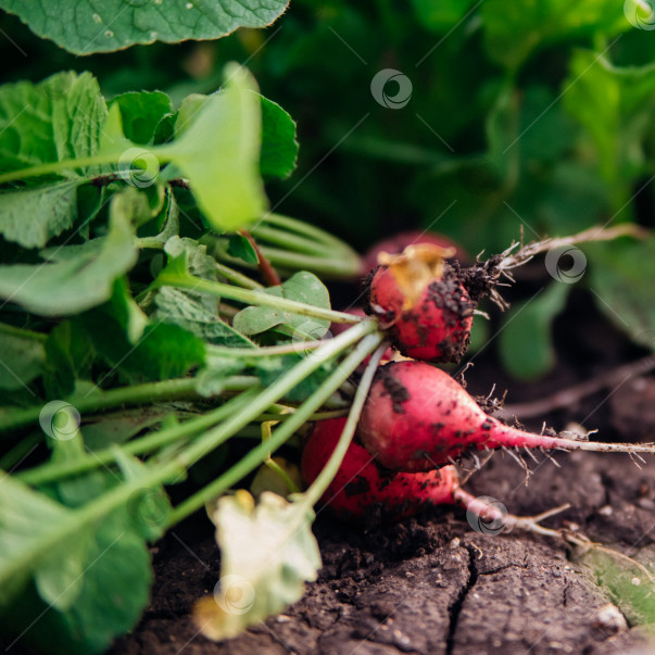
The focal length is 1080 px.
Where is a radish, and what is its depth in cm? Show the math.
Position in the image: (450, 290)
Edges: (378, 318), (632, 225)
Size in pixels = √((632 − 378)² + (318 − 225)²) = 270 px
True size ≈ 8.2 cm
Distance from the camera = focal length × true size / size in pixels = 1080 × 8.2 / 270 = 32.8 cm
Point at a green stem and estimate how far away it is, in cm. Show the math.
Position in the image: (131, 446)
Edges: (23, 481), (247, 403)
Size in pixels = √((247 − 23)² + (481 − 403)²) = 237 px
True size ≈ 6.2 cm
Distance from the camera = focal length × true size / size in pixels = 1080 × 6.2 / 237 = 28.3 cm
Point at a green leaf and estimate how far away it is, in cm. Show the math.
Position in the image: (222, 151)
Edges: (224, 229), (226, 68)
Size in pixels = √((226 − 224)² + (229 − 68)²) = 161 px
True size ≈ 4.0 cm
Distance from the camera = focal length × true size / size in pixels = 1080 × 4.0 / 161 = 26.8 cm
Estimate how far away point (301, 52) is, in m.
0.454
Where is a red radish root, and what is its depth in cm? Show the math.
Position in the image: (395, 489)
Edges: (302, 461), (558, 532)
Size in pixels = √((558 − 302)² + (532 − 461)²) = 266 px
True size ≈ 8.3 cm
Distance from the camera = focal length × true size / size in pixels = 1080 × 8.3 / 266 = 33.7 cm
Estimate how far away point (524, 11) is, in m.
0.413
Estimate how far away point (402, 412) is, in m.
0.315
